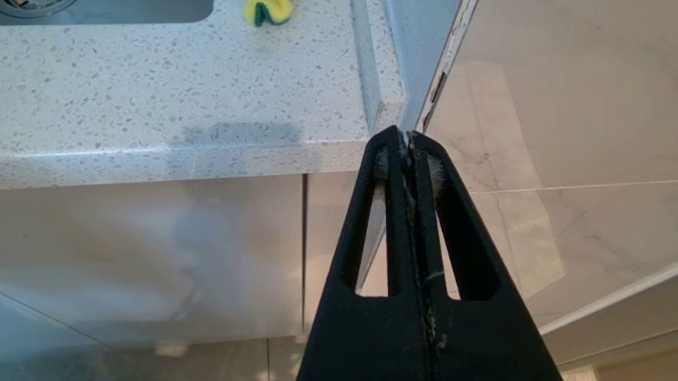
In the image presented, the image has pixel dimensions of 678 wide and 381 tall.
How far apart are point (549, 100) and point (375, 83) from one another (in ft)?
0.319

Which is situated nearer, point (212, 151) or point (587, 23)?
point (587, 23)

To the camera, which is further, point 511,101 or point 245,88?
point 245,88

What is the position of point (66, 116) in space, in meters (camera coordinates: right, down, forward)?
(-0.161, -0.044, 0.304)

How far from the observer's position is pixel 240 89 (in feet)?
1.052

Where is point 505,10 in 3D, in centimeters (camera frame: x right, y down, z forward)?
(6.6, -7.1, 19.4)

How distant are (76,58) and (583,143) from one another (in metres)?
0.316

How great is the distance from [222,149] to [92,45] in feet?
0.377

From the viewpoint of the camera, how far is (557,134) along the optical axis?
27.9 cm

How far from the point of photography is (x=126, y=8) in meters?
0.620

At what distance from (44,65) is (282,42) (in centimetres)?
14.9

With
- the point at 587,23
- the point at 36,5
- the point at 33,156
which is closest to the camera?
the point at 587,23

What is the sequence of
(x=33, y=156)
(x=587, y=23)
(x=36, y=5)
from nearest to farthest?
1. (x=587, y=23)
2. (x=33, y=156)
3. (x=36, y=5)

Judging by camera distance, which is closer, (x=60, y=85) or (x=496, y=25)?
(x=496, y=25)

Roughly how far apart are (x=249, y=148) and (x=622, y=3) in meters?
0.208

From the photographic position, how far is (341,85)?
32.6 cm

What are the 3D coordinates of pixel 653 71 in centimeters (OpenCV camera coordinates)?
(14.9, -5.6, 23.0)

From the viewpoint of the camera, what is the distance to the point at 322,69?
0.331 metres

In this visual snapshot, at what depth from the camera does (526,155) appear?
0.983 ft

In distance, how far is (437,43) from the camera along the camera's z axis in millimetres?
222

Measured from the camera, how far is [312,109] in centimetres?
31.8

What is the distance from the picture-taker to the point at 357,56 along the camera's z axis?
0.337m

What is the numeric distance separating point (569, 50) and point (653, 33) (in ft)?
0.112
